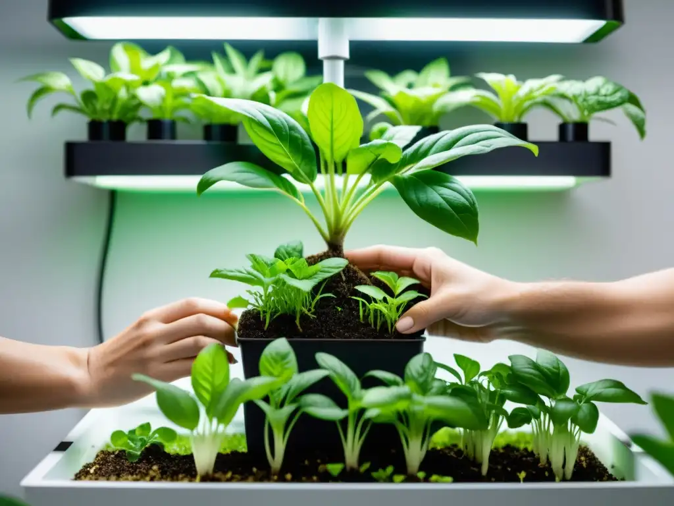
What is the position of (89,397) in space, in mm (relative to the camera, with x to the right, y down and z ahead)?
(-318, 186, 795)

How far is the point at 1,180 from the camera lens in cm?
117

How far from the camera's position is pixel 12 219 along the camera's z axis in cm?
118

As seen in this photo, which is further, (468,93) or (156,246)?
(156,246)

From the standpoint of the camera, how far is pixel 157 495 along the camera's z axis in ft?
1.67

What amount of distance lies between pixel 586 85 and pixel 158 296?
853 millimetres

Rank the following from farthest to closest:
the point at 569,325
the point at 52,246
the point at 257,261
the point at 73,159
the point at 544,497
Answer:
the point at 52,246 → the point at 73,159 → the point at 569,325 → the point at 257,261 → the point at 544,497

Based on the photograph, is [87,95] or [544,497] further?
[87,95]

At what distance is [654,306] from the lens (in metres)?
0.74

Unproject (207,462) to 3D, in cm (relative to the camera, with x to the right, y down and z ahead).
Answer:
(-12, 19, 57)

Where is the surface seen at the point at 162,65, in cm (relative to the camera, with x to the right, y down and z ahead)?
(-29, -32, 104)

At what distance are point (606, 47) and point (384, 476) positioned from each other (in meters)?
0.98

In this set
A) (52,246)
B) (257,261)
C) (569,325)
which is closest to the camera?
(257,261)

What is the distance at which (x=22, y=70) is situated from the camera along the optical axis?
46.0 inches

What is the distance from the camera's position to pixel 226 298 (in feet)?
3.99

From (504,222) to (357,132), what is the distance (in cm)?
66

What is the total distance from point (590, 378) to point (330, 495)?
890 mm

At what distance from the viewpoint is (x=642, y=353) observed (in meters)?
0.76

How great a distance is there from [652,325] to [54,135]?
1048 millimetres

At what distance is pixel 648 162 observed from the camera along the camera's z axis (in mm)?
1194

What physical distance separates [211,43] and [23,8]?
35 cm

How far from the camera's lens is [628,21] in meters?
1.18

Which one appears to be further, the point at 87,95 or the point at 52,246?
the point at 52,246
